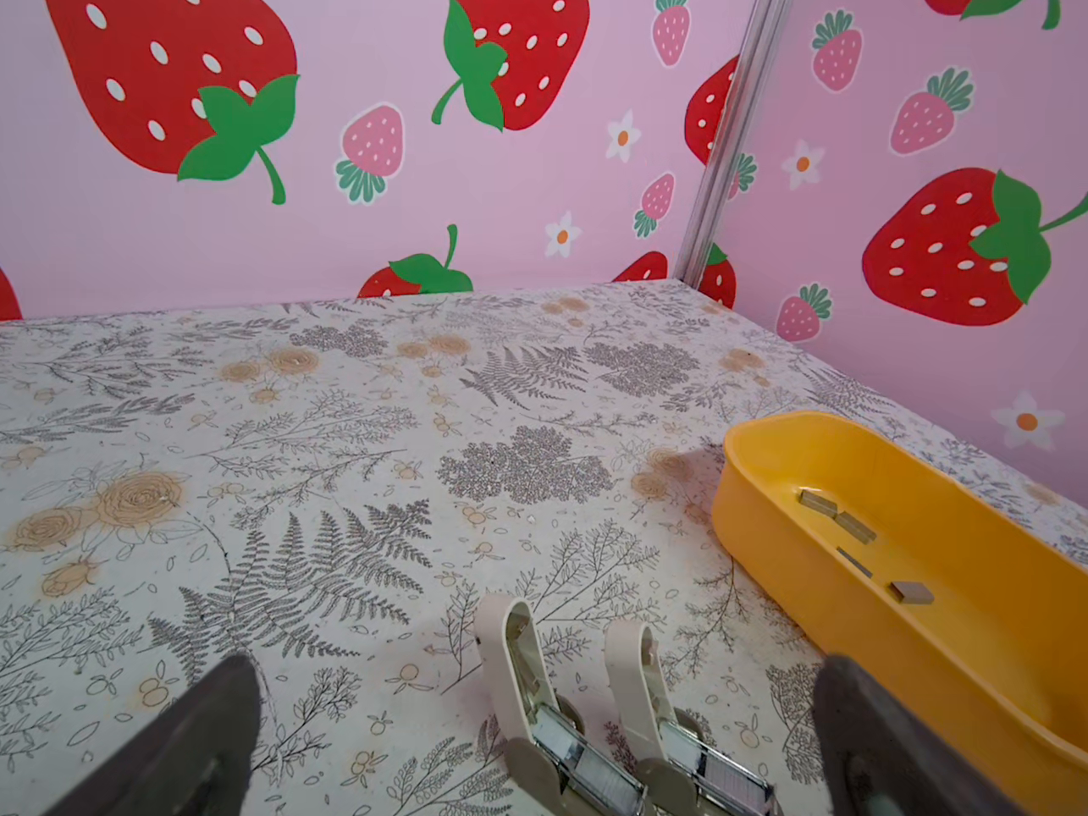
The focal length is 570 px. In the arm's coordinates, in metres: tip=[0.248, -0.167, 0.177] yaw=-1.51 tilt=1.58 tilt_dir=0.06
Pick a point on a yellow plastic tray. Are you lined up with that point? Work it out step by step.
Yellow plastic tray: pixel (1035, 668)
Where the gripper would land if it went straight down: below the picture
Gap right in the picture: about 0.347 m
Gap up in the picture: about 0.171 m
Picture right, in the arm's axes = (cos(yaw), sin(yaw)) = (cos(-1.51), sin(-1.51)) = (0.061, -0.998)
Picture up, in the arm's axes = (-sin(yaw), cos(yaw)) = (0.998, 0.061)
Move = gap right * picture right + gap up * picture up = 0.347 * (0.061, -0.998) + 0.171 * (0.998, 0.061) = (0.192, -0.336) m
Goal = tip + move = (0.248, -0.167) + (0.192, -0.336) = (0.440, -0.503) m
Distance to move = sqrt(0.192^2 + (-0.336)^2) = 0.387 m
Lined up (within 0.02 m)? 0.387 >= 0.02, so no
